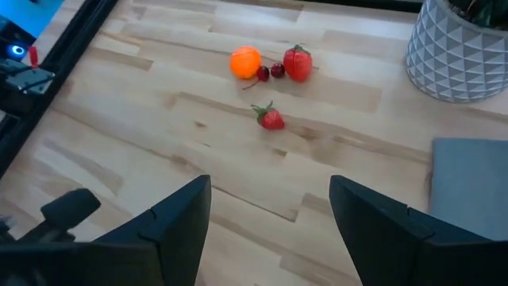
<question>How much farther forward along the gripper's axis is the large strawberry at [297, 62] than the fingertips? I need it in mm. Roughly is fine.</question>
<answer>approximately 300 mm</answer>
<question>am I lined up on the red strawberry at [271, 120] to within 30 mm</question>
<answer>no</answer>
<question>How far must I translate sideways so my jaws align with the large strawberry at [297, 62]? I need it in mm. Roughly is fine.</question>
<answer>54 mm to the right</answer>
<question>How far forward of the tool tip is the red strawberry at [271, 120], along the tool axis? I need it in mm. Roughly is fine.</question>
<answer>approximately 260 mm</answer>
<question>Need the vertical delta between the gripper's pointing axis and the large strawberry at [297, 62] in tool coordinates. I need it in mm. Roughly is fine.</question>
<answer>31 mm up</answer>
